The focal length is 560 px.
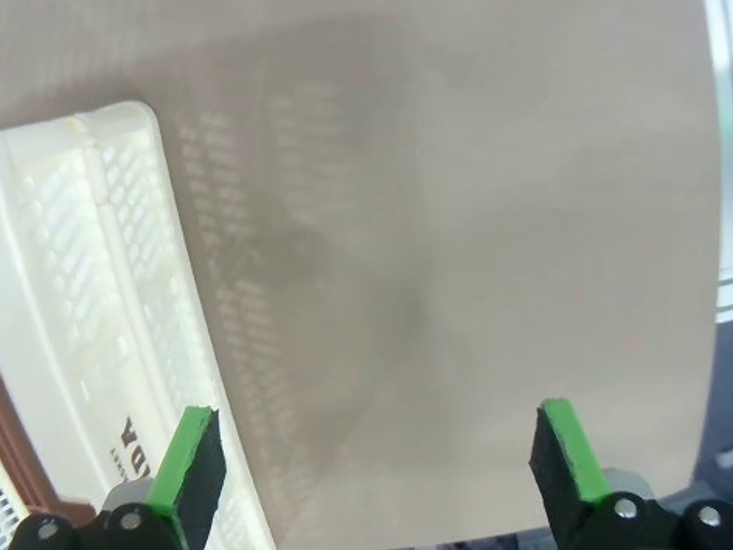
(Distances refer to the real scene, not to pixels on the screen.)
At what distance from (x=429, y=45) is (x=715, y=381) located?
1.51 metres

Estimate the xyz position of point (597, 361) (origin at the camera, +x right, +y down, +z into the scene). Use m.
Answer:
(0.162, 0.060, 0.370)

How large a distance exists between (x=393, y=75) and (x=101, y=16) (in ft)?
0.61

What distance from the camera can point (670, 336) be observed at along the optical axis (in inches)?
14.32

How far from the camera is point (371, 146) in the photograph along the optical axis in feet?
1.06

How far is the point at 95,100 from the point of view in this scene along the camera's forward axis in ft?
1.03

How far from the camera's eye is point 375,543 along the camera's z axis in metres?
0.43

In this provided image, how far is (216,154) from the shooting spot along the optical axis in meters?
0.33

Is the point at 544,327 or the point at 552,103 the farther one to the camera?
the point at 544,327

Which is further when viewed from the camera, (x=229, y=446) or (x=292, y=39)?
(x=229, y=446)

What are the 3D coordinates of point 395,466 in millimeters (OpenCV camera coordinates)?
(22, 142, 403)

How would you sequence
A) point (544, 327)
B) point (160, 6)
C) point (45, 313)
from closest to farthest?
1. point (45, 313)
2. point (160, 6)
3. point (544, 327)

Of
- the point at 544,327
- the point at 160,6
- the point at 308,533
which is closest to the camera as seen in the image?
the point at 160,6

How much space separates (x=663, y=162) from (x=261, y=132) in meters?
0.25

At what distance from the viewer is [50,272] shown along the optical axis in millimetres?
200

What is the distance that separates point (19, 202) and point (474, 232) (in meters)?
0.25

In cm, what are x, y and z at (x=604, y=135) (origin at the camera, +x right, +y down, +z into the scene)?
(14.6, -8.4, 31.8)

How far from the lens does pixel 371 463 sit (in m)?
0.40

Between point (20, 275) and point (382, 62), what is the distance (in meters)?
0.22

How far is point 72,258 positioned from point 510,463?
0.33m

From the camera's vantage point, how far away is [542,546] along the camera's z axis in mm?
1322

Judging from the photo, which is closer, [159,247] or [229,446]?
[159,247]

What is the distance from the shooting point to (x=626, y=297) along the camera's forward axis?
0.35 m
